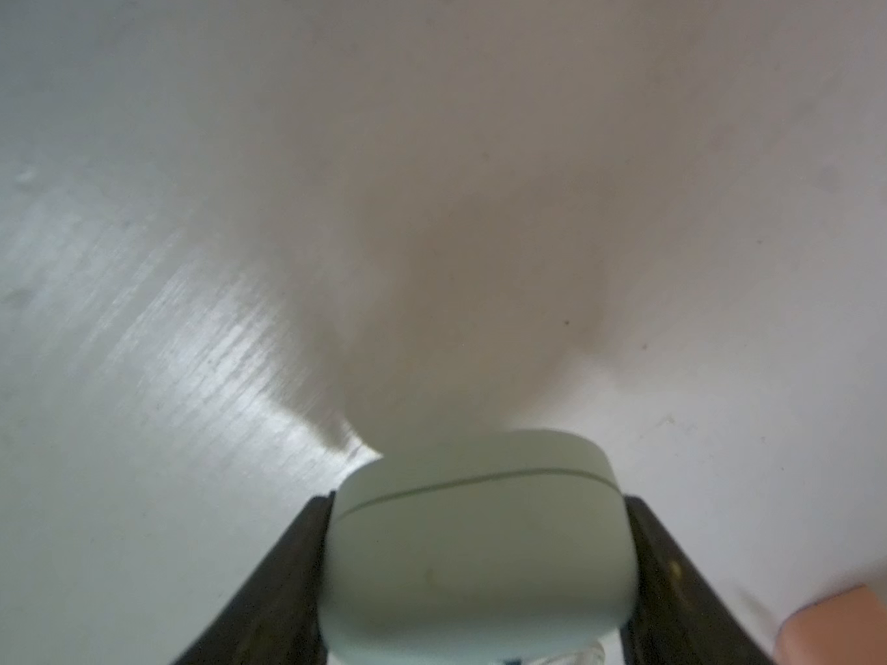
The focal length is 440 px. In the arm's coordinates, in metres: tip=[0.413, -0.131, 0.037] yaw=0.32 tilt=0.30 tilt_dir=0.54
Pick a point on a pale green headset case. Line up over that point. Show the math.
Pale green headset case: pixel (476, 561)
Spot straight below the gripper: (476, 519)
Offset right in the image ≈ -0.005 m
Offset up in the image ≈ 0.014 m, after correcting for the viewing angle (in raw pixels, the point is below the landing spot)
Image right, in the arm's axes = (cos(yaw), sin(yaw)) = (cos(0.32), sin(0.32)) = (0.949, 0.315)
Image up, in the arm's axes = (-sin(yaw), cos(yaw)) = (-0.315, 0.949)
Move = offset right × image right + offset up × image up = -0.005 × (0.949, 0.315) + 0.014 × (-0.315, 0.949) = (-0.009, 0.012) m
Target = tip + move = (0.413, -0.131) + (-0.009, 0.012) = (0.404, -0.119) m
Length of the move = √((-0.009)² + 0.012²) = 0.015 m
Lined up before moving (within 0.02 m)? 0.015 < 0.02, so yes
